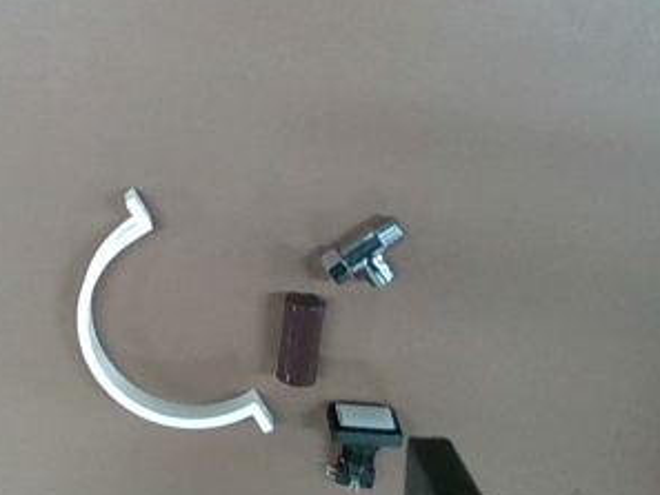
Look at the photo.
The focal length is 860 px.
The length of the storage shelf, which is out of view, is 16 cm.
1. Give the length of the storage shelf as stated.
16 cm
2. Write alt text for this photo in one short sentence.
A white curved bracket, a metal fitting, a dark brown cylinder and a small black part with a pale top lie on a plain surface.
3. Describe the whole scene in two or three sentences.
Four small items are spread out on a plain brownish-grey surface, seen from above. A white C-shaped piece lies on the left, with a shiny metal fitting, a dark brown cylinder and a black part with a pale rectangular face nearer the middle. A dark shape, probably part of the gripper, comes in at the bottom edge.
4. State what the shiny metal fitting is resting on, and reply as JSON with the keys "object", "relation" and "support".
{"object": "shiny metal fitting", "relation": "on", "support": "plain brownish-grey surface"}
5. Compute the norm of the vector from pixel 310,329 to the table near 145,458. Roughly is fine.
About 164mm.
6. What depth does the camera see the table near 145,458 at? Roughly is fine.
About 650mm.
